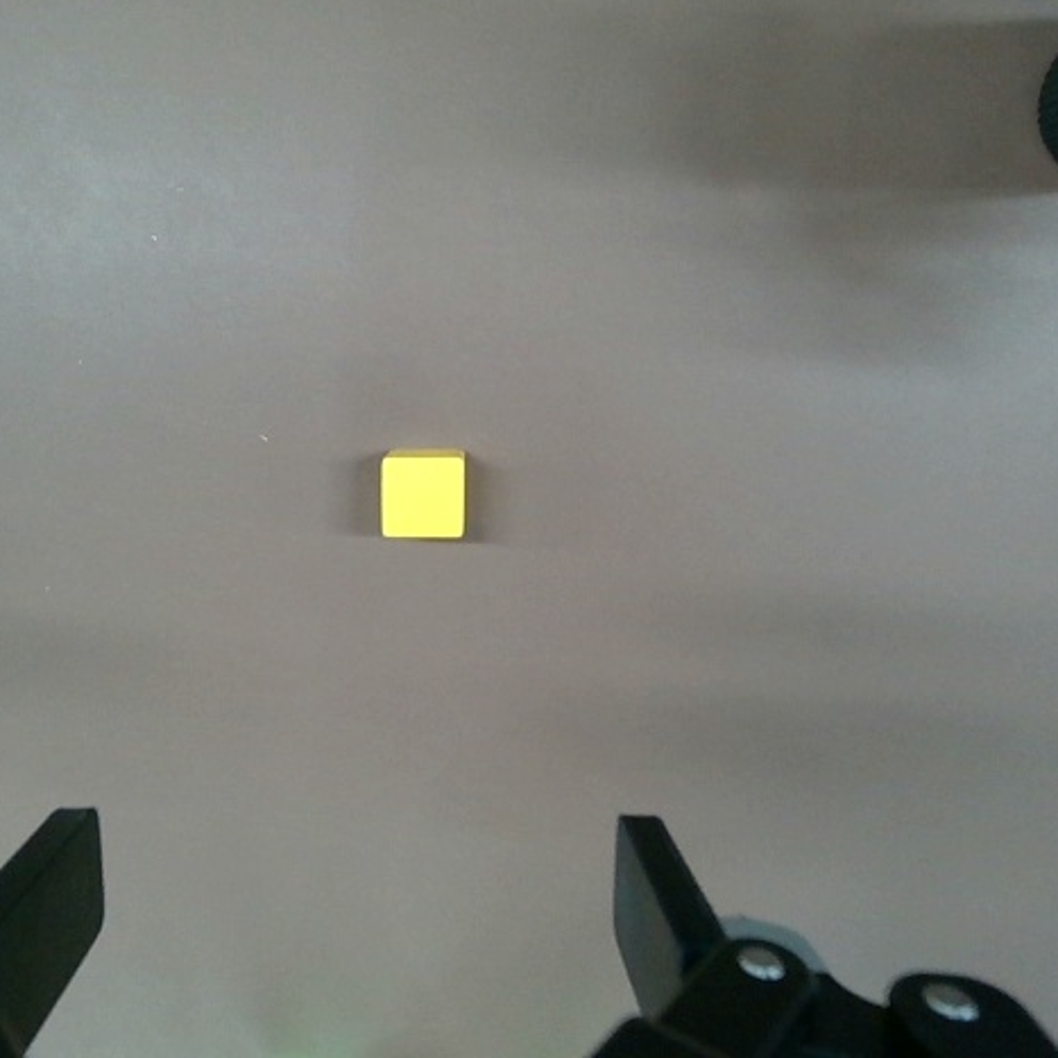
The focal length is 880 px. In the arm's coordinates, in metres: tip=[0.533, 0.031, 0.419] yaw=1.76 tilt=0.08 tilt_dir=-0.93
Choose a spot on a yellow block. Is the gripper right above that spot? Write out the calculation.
Yellow block: at (424, 492)
Where the gripper would land: (445, 523)
Error right in the image ≈ -0.013 m
Error up in the image ≈ 0.019 m
Image right, in the arm's axes = (cos(yaw), sin(yaw)) = (cos(1.76), sin(1.76)) = (-0.188, 0.982)
Image up, in the arm's axes = (-sin(yaw), cos(yaw)) = (-0.982, -0.188)
Move = error right × image right + error up × image up = -0.013 × (-0.188, 0.982) + 0.019 × (-0.982, -0.188) = (-0.016, -0.016) m
New position = tip + move = (0.533, 0.031) + (-0.016, -0.016) = (0.517, 0.015) m
Length of the move = √((-0.016)² + (-0.016)²) = 0.023 m
Lined up (within 0.02 m)? 0.023 ≥ 0.02, so no
